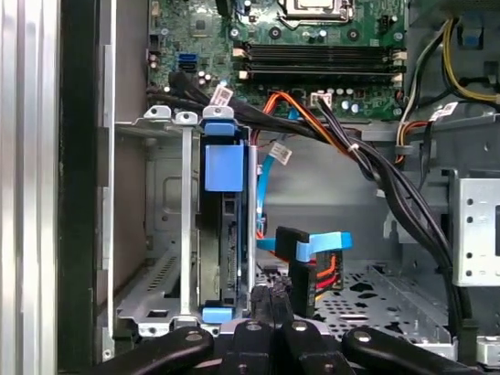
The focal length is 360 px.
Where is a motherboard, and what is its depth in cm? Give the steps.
Position in the image: (257, 16)
Opposite edges: (150, 28), (404, 28)
Size in pixels = 404 - 150 = 254 px
True size ≈ 24.4 cm
Depth = focal length × true size / size in pixels = 360 × 24.4 / 254 = 34.6 cm
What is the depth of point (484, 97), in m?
0.30
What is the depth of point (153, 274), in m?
0.28
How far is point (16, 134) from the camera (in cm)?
36.3
